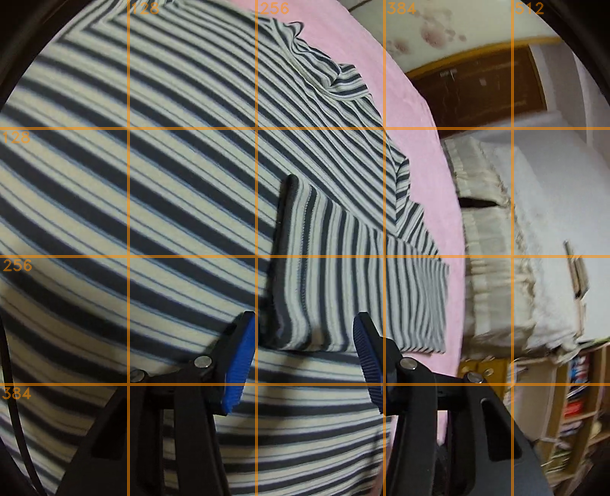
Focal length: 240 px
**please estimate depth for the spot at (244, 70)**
13.6 cm

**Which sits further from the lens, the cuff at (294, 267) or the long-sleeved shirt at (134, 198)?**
the cuff

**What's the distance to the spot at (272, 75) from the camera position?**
15.7 cm

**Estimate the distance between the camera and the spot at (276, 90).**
15.8 cm

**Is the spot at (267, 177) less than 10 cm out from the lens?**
no

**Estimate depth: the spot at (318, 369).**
14.6 cm

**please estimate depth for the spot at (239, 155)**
12.8 cm

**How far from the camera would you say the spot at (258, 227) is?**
13.2 cm

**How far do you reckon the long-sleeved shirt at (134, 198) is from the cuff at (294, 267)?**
9.7 cm

